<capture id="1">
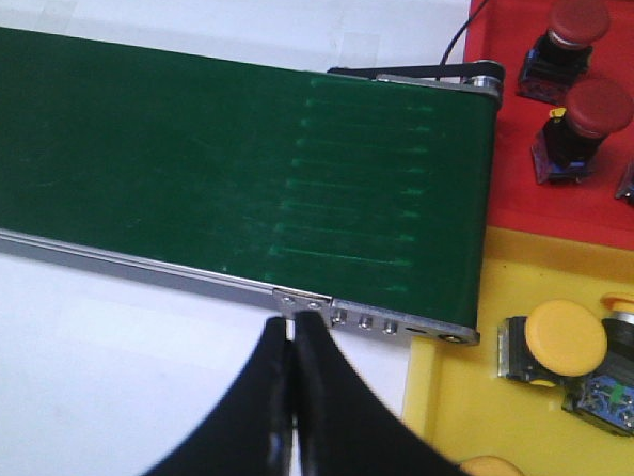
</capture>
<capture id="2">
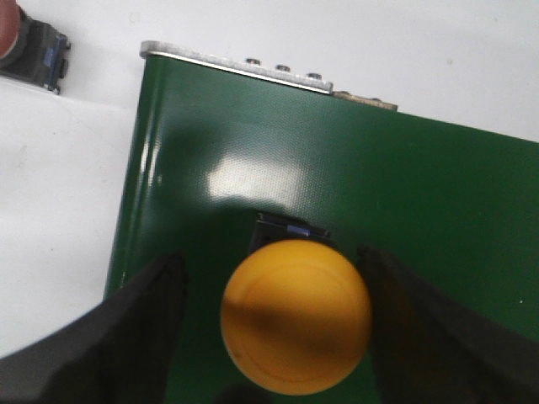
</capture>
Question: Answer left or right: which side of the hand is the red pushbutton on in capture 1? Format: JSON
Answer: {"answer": "right"}

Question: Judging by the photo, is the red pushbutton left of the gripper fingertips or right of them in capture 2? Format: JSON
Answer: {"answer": "left"}

